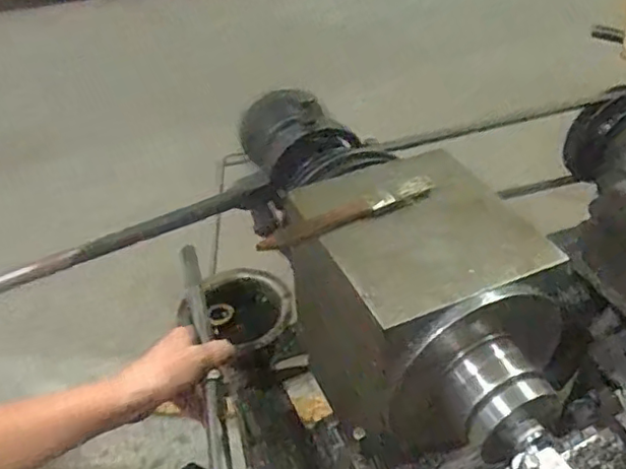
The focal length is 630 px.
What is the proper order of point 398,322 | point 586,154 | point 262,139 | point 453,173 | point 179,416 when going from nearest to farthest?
point 398,322
point 453,173
point 262,139
point 586,154
point 179,416

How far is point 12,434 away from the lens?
1.549ft

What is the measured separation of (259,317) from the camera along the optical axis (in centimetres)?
80.1

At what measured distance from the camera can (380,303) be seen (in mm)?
420

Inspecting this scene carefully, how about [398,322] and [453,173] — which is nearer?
[398,322]

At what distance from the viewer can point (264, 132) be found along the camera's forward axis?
0.68 metres

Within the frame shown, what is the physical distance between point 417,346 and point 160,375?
9.17 inches

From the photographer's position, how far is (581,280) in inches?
26.65

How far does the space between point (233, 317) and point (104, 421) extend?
284mm

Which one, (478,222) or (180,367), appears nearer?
(478,222)

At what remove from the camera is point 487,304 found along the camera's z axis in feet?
1.37

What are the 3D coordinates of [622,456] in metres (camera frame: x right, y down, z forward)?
(0.216, 0.155, 0.428)

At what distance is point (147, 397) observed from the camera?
0.54m

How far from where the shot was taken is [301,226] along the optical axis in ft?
1.57

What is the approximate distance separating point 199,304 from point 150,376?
0.25 meters

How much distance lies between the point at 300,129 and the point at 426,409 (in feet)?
1.01

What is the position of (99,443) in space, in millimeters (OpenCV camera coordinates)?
(-510, 500, 1553)

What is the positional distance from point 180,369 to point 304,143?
0.26 metres

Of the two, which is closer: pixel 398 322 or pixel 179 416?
pixel 398 322

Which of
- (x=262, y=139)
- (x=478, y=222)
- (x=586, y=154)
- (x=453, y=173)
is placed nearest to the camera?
(x=478, y=222)

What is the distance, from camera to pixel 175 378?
54.9 centimetres

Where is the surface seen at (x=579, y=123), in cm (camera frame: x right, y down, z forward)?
(34.1, -14.2, 77.5)

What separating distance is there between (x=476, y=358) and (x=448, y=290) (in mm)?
51
